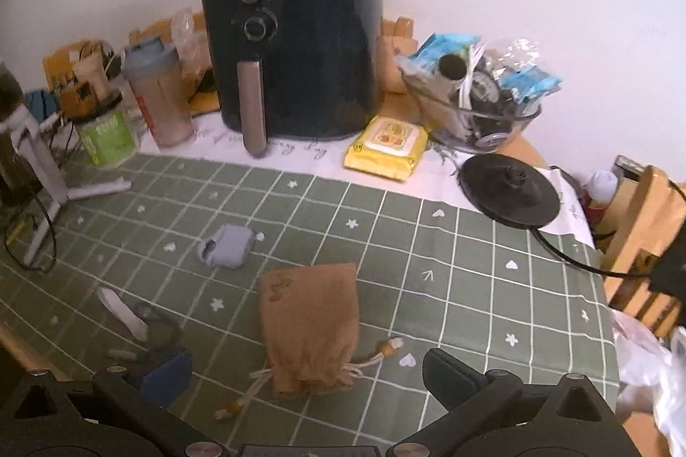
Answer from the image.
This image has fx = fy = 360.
**In the frame, is the shaker bottle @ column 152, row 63 to the right or to the left of the black air fryer?**
Left.

**Would the small grey case @ column 228, row 249 need to be nudged right or left to be horizontally centred in the image?**
Right.

**To bring the shaker bottle to the yellow wipes pack, should the robot move it toward the left or the right side of the image?**
Right.

**Can you tell me if the small grey case @ column 228, row 249 is narrow enough for a gripper that opens to 2 cm? True or false?**
False.

